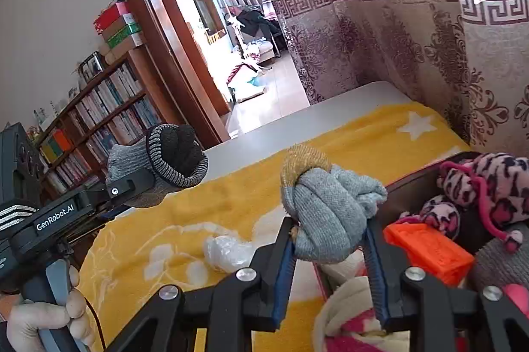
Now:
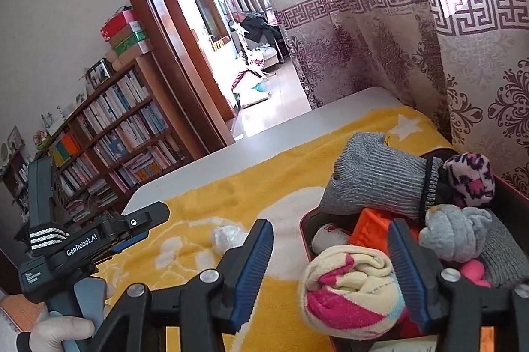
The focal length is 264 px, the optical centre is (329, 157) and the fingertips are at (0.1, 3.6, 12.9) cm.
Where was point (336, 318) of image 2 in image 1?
out of view
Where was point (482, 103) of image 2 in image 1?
[509, 102]
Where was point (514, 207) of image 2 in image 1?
out of view
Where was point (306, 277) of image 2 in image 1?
[325, 321]
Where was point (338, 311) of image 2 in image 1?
out of view
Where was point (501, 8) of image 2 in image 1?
out of view
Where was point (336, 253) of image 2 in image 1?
[361, 290]
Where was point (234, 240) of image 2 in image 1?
[229, 254]
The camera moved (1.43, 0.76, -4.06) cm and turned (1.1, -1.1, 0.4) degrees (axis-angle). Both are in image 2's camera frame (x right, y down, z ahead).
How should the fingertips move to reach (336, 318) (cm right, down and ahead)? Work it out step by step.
Match in image 1: out of view, so can't triangulate
Depth by eye ≈ 12.5 cm
Right of the camera ≈ 0.4 cm
Down from the camera ≈ 8.9 cm
From the fingertips = (right, down, depth) − fingertips = (0.4, 8.9, 12.5) − (0.1, 3.6, 12.9) = (0.3, 5.3, -0.4) cm
Between the fingers? no
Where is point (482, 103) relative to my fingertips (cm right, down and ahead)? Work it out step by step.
Match in image 1: (509, 102)
Lens distortion: too large to triangulate
Depth by eye ≈ 25.4 cm
Right of the camera ≈ 17.1 cm
Down from the camera ≈ -6.0 cm
From the fingertips = (right, down, depth) − fingertips = (17.1, -6.0, 25.4) − (0.1, 3.6, 12.9) = (17.0, -9.6, 12.5) cm
Between the fingers? no
